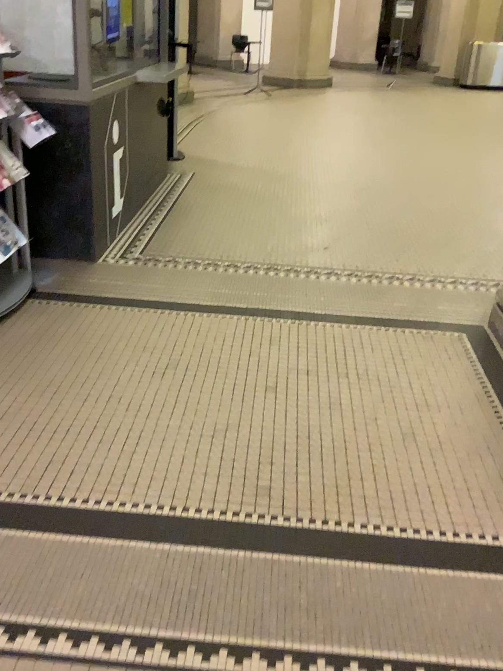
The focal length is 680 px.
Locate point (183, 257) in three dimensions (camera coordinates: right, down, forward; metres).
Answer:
(-0.43, -0.49, 4.29)

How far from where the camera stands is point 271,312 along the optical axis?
3.57 meters

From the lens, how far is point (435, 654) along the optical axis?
1738 mm

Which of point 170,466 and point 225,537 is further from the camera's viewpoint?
point 170,466

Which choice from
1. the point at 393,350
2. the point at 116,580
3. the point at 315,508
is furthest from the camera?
the point at 393,350

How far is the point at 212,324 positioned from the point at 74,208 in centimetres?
128

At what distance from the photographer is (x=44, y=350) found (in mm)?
3051

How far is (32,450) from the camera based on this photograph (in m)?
2.40

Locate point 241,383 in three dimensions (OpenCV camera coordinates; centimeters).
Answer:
(-4, 20, 290)

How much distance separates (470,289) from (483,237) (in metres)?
0.96

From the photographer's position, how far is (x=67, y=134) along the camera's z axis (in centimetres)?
387

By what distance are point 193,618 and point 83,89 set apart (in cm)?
299

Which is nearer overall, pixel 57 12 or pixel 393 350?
pixel 393 350

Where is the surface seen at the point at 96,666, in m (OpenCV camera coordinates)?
(-0.37, 0.78, 1.65)

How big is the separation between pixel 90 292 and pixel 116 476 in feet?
5.28

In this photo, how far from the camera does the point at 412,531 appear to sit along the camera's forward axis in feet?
7.00

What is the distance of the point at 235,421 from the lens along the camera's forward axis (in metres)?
2.65

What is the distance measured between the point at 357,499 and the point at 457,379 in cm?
102

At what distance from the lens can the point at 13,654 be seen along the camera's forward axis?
5.45 feet

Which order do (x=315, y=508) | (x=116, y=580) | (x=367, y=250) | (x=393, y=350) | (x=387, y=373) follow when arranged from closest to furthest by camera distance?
(x=116, y=580) → (x=315, y=508) → (x=387, y=373) → (x=393, y=350) → (x=367, y=250)

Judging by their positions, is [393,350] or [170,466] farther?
[393,350]

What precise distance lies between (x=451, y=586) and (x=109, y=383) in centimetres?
154

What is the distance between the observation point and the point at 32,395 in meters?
2.72
